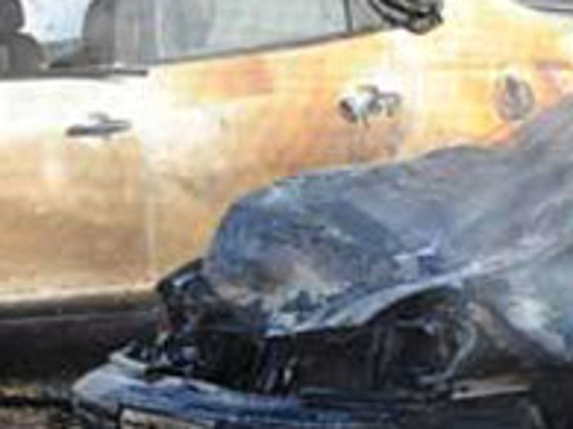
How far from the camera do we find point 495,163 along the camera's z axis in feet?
52.0

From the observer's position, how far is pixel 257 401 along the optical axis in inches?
560

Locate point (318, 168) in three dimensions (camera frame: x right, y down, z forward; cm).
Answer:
(12, -16, 1809)

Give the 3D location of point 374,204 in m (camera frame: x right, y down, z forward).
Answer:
(0.27, -0.03, 15.53)

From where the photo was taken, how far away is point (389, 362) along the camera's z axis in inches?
551

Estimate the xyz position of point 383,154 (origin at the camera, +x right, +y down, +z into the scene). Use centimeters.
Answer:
(36, -22, 1856)

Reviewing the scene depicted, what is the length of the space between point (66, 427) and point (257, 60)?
2.13 metres

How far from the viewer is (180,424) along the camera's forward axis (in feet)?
46.9

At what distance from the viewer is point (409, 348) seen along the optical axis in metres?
13.9

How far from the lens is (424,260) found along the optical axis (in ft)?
47.6

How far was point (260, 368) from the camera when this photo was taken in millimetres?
14470

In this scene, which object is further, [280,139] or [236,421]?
[280,139]

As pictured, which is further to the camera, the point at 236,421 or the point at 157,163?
the point at 157,163

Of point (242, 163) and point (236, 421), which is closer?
point (236, 421)

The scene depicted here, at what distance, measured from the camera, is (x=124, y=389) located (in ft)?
48.6

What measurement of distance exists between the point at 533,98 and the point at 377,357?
5.32m

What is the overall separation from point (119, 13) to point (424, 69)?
1.25m

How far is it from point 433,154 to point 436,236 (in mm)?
1469

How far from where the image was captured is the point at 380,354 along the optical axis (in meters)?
14.0

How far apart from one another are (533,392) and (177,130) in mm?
4810

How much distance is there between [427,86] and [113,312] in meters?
1.55
